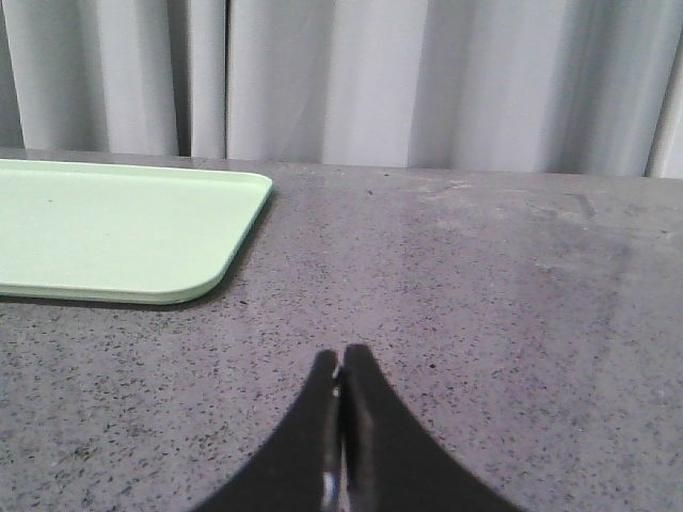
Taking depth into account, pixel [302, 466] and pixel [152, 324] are 25.4 cm apart.
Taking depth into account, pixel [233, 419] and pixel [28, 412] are 9.0 cm apart.
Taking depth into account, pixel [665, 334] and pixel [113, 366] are 31.2 cm apart.
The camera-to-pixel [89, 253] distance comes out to 38.5 cm.
